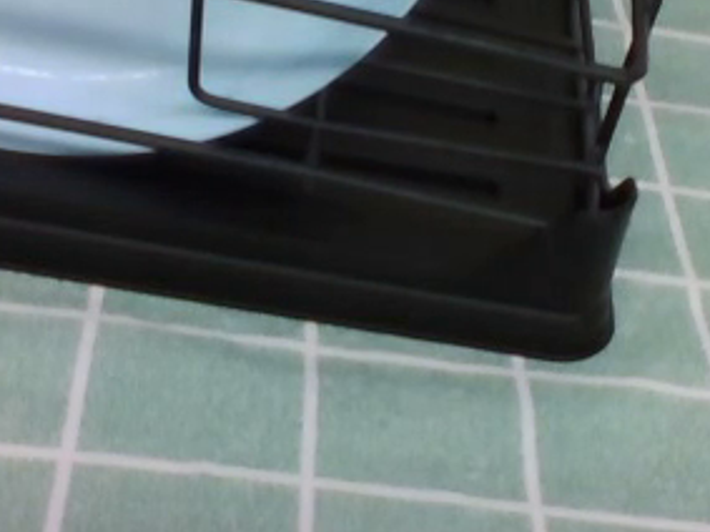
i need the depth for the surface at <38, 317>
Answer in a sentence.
The camera's distance to the surface at <38, 317> comes out to 333 mm.
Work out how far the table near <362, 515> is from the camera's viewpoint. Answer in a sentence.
The camera depth at the table near <362, 515> is 310 mm.
